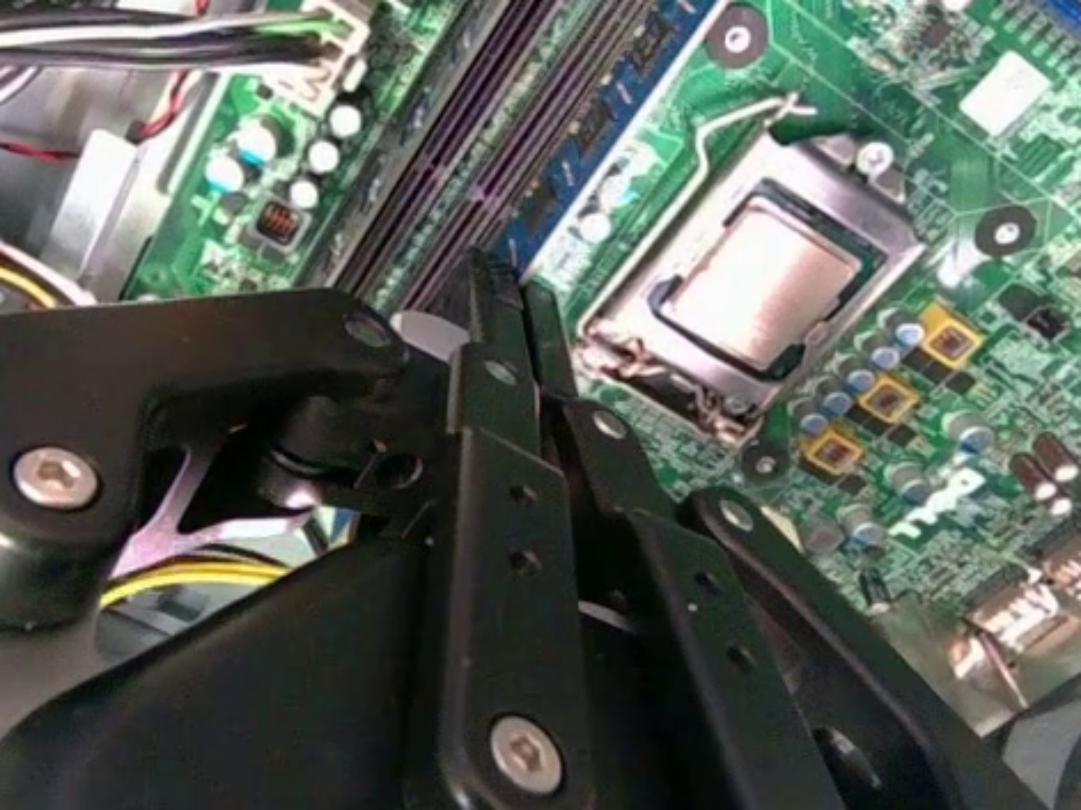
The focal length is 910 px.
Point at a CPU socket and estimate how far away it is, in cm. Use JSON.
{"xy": [740, 292], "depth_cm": 19.7}
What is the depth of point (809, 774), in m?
0.076
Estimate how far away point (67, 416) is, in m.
0.080
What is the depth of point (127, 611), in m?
0.282
